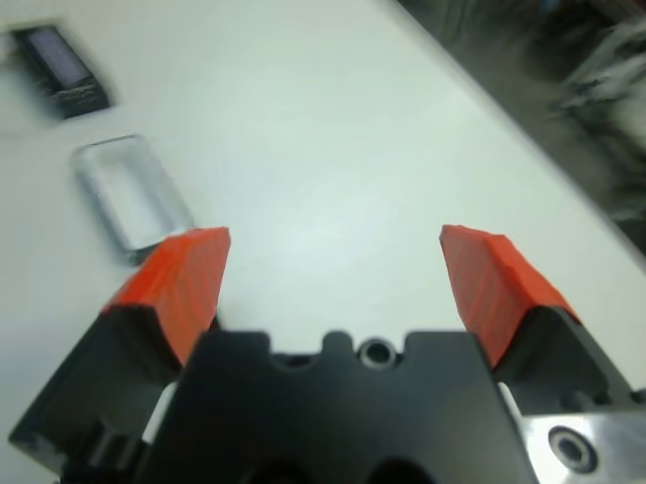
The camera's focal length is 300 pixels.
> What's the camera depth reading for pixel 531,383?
Roughly 75 millimetres.
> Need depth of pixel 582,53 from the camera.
Roughly 2288 millimetres.
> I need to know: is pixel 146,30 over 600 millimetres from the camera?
No.
